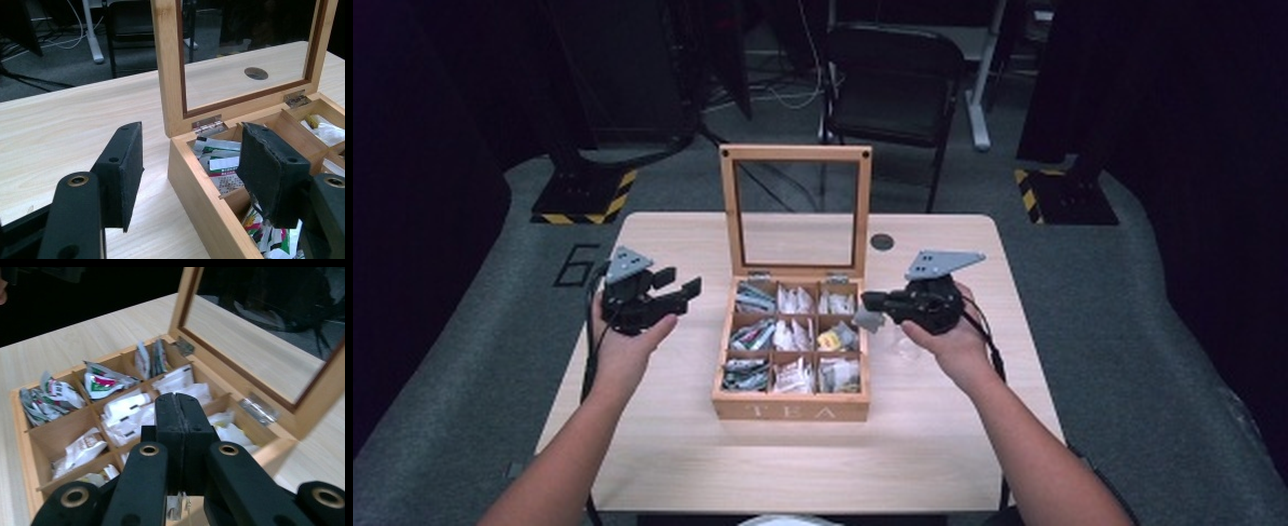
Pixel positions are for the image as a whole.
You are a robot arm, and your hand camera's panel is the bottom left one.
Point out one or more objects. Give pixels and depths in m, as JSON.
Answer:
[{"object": "box", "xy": [23, 423], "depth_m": 0.233}]

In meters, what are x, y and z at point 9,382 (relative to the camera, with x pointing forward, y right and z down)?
(0.392, -0.290, -0.024)

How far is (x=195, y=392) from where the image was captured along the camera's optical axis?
28.2 centimetres

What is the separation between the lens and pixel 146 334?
49.6 cm

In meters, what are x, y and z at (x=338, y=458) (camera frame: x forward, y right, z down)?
(0.295, 0.198, 0.074)

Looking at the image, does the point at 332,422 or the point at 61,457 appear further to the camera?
the point at 332,422

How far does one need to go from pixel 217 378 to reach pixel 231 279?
111mm

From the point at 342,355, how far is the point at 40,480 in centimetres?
26.9

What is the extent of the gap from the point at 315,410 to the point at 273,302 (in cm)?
10.7

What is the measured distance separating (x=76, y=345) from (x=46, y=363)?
0.07 metres

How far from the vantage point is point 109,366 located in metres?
0.32

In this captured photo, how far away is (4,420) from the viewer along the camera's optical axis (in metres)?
0.33

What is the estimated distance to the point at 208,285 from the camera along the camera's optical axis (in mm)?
294

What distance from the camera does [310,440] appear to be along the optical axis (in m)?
0.31

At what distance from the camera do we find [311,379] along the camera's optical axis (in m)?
0.21

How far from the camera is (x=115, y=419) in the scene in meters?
0.25

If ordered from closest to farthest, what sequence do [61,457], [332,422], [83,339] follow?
[61,457] → [332,422] → [83,339]

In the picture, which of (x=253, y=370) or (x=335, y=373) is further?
(x=253, y=370)
